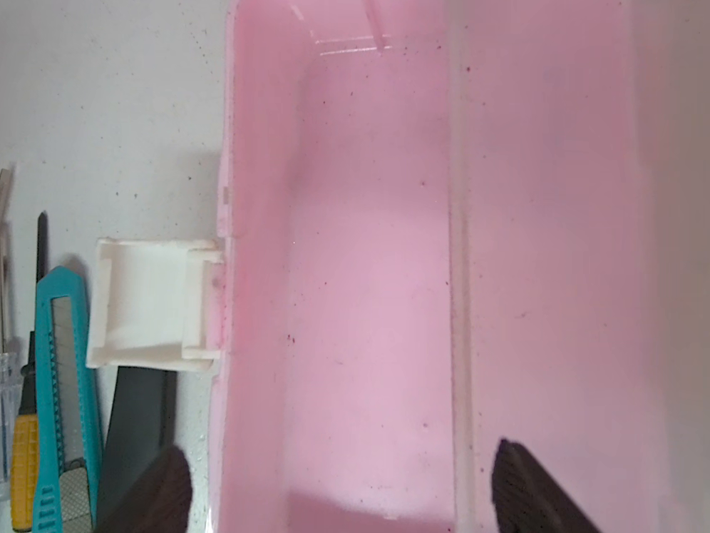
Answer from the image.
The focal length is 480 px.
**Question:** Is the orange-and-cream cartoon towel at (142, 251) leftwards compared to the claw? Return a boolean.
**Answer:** orange-and-cream cartoon towel not found

